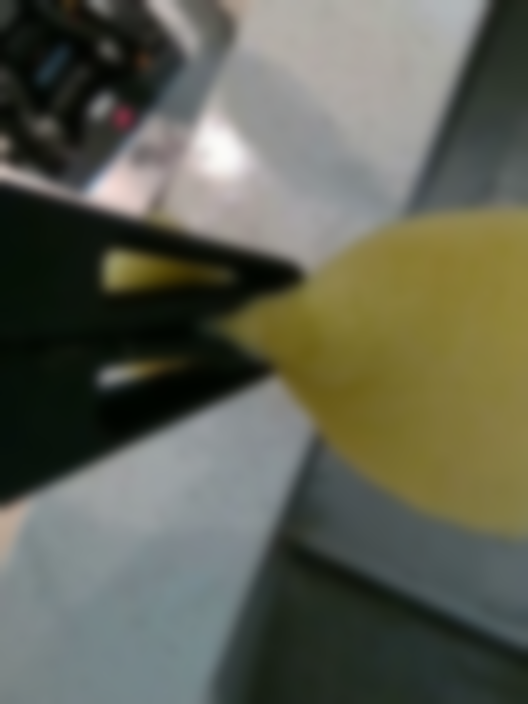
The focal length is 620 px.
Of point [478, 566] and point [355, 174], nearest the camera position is point [355, 174].
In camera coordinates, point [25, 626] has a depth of 11.2 inches.
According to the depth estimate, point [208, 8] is 37.1 inches from the camera.
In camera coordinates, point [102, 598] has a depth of 11.1 inches.
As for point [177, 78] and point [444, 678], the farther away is point [177, 78].
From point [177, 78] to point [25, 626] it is 33.6 inches.
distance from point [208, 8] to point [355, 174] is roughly 33.3 inches
